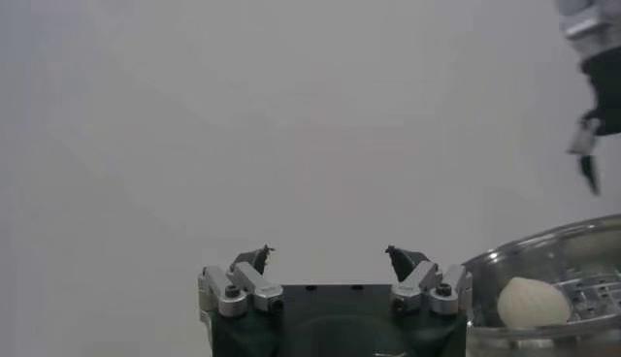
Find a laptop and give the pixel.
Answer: no laptop visible
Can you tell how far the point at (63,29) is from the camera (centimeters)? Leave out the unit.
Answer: 58.6
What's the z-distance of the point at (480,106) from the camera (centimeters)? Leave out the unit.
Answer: 74.9
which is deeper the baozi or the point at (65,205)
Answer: point at (65,205)
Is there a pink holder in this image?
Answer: no
